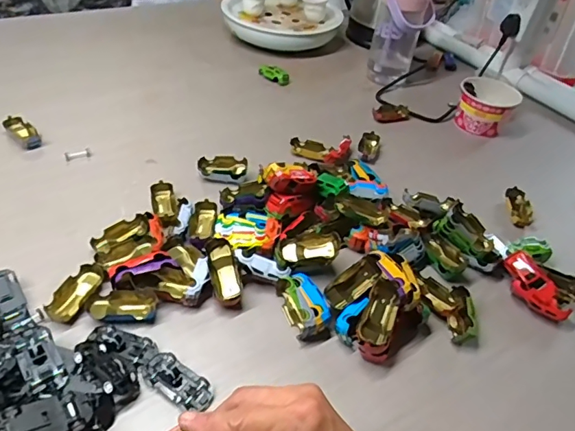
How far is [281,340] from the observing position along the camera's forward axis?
18.18 inches

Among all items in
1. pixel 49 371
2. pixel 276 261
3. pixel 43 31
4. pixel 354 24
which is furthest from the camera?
pixel 354 24

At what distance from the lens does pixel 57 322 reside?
0.446m

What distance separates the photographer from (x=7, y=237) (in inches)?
20.82

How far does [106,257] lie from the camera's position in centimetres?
50.5

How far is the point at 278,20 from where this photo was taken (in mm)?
973

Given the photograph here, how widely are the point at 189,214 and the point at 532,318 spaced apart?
39.4cm

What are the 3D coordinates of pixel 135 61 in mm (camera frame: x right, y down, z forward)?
(-289, -293, 901)

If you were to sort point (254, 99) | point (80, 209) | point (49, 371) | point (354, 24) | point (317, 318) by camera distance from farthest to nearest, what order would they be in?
1. point (354, 24)
2. point (254, 99)
3. point (80, 209)
4. point (317, 318)
5. point (49, 371)

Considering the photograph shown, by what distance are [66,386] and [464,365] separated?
1.192 ft

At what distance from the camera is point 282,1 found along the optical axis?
1009mm

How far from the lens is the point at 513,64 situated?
88.1 cm

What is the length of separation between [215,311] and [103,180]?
0.841 ft

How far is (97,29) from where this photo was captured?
96.5cm

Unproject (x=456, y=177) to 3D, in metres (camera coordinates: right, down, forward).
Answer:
(0.239, -0.054, 0.669)

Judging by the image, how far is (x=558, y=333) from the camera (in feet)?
1.615

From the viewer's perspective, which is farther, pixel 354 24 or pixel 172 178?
pixel 354 24

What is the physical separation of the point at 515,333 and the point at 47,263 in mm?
497

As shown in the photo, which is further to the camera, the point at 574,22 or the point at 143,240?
the point at 574,22

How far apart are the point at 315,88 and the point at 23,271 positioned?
57.7cm

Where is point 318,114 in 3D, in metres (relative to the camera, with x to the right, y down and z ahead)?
(0.052, -0.171, 0.800)

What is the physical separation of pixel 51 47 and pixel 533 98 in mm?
888

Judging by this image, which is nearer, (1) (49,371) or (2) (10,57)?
(1) (49,371)
